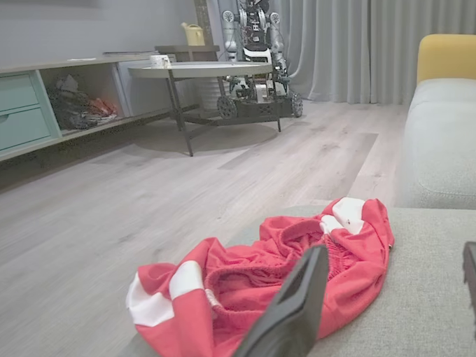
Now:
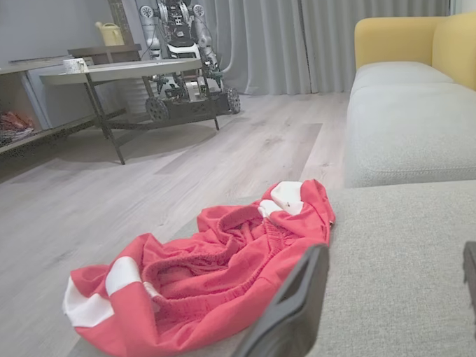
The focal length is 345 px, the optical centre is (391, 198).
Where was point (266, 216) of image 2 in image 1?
[327, 233]
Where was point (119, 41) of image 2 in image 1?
[200, 42]
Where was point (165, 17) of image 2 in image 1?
[244, 23]
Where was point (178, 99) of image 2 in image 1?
[247, 99]
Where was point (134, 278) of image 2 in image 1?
[198, 284]
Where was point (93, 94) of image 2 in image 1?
[172, 88]
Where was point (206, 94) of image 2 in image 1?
[272, 97]
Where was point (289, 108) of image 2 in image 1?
[348, 116]
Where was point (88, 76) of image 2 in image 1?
[170, 72]
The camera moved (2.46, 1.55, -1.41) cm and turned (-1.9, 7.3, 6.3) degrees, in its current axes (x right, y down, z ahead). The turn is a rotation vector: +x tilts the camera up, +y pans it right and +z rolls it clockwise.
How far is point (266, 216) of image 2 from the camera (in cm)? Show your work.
Same point in image 1: (327, 233)
Lens distortion: small
Without the rotation = (327, 233) rotated by (1.9, -7.3, -6.3) degrees = (284, 232)
Shift in x = 284 − 266 = 18 px
Pixels from centre = 284 − 391 = -107 px
Depth = (focal length × move right − pixels from centre × move ahead) / shift = (345 × 2.46 − (-107) × (-1.41)) / 18 = (848.7 − 150.87) / 18 = 697.83 / 18 = 38.8 cm
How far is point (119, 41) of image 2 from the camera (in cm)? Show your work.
Same point in image 1: (200, 42)
Lens distortion: too large to triangulate
Depth ≈ 236.6 cm
